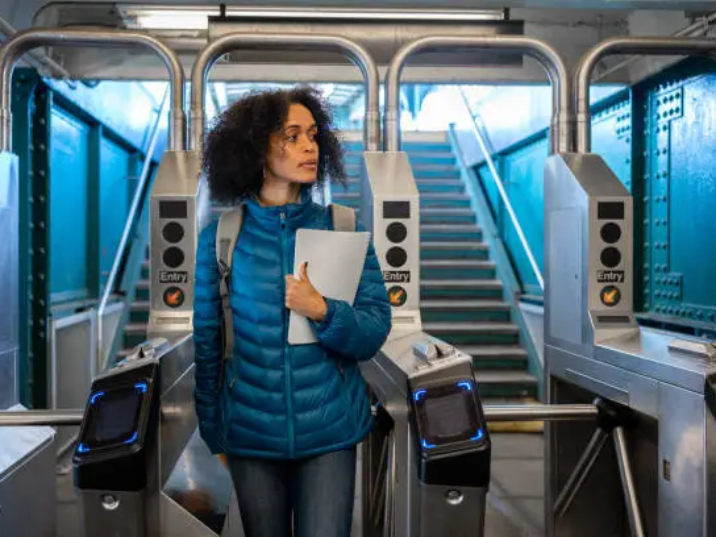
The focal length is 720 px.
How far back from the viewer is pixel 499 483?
389 centimetres

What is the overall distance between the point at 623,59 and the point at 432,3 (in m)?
1.42

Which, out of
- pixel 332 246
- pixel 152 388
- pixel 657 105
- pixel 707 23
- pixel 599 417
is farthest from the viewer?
pixel 657 105

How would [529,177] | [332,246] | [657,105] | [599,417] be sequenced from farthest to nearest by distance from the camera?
[529,177]
[657,105]
[599,417]
[332,246]

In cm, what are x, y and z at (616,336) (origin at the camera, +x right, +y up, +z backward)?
(93, -24, -259)

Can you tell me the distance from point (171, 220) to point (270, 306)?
1603 mm

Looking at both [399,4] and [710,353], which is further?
[399,4]

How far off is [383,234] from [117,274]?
3.45 meters

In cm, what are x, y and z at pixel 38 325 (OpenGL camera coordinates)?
(-177, -32, -400)

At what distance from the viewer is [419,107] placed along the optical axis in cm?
959

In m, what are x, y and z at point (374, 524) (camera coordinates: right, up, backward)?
(0.06, -0.99, -2.78)

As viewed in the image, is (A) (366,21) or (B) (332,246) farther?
(A) (366,21)

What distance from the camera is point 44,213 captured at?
4.06 meters

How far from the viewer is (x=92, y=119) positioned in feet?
16.0

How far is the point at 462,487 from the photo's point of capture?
1.66 meters

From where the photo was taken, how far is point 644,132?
4089 mm

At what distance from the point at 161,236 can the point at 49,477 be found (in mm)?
1001

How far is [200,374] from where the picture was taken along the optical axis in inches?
58.0

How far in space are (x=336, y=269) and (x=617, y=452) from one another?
1551 mm

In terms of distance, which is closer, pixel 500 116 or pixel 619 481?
pixel 619 481

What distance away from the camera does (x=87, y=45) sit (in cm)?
302

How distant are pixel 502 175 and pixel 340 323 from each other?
523 centimetres

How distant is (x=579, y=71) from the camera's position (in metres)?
2.94
